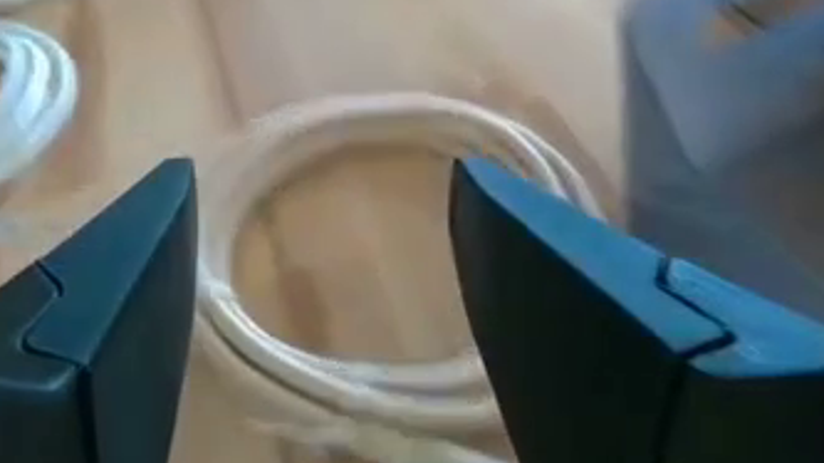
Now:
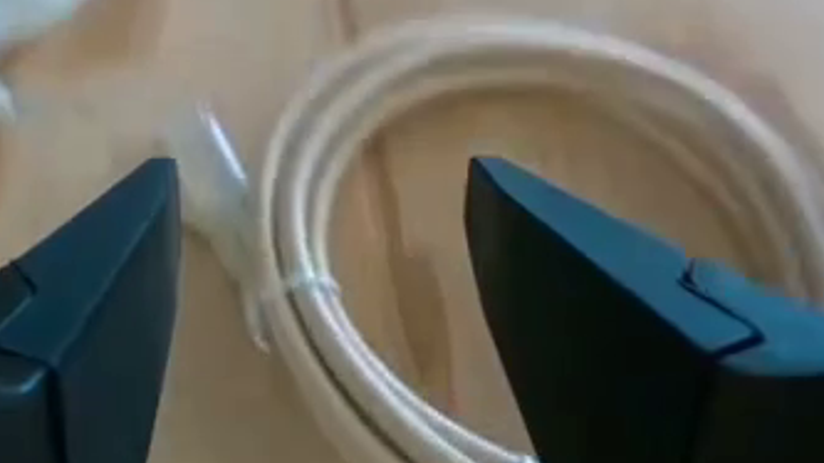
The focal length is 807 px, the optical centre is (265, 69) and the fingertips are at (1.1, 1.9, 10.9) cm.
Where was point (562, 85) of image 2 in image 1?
[398, 136]
